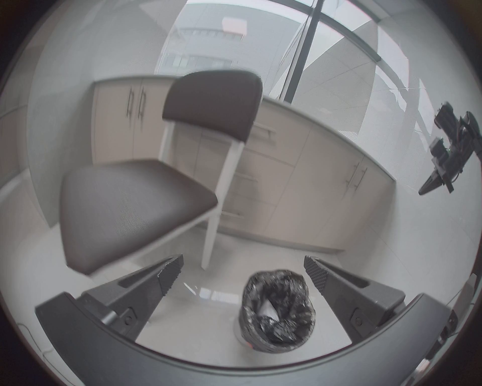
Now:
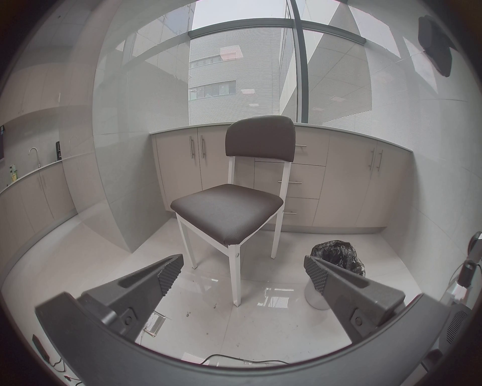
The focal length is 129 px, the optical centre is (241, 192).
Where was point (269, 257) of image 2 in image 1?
[199, 267]
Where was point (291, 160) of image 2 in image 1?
[244, 139]
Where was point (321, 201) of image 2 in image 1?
[278, 209]
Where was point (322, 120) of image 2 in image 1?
hidden
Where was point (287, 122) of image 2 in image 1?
[254, 80]
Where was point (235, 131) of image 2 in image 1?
[183, 85]
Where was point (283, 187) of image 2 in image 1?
[223, 180]
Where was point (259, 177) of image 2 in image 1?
[204, 160]
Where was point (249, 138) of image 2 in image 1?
[194, 97]
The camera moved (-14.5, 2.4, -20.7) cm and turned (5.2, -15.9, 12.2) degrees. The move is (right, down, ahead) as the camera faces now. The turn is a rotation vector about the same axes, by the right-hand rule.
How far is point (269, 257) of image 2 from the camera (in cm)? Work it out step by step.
Match in image 1: (199, 267)
Lens distortion: too large to triangulate
Estimated depth ~ 77.0 cm
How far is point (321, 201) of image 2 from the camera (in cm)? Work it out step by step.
Match in image 1: (278, 209)
Lens distortion: too large to triangulate
Estimated depth ~ 80.1 cm
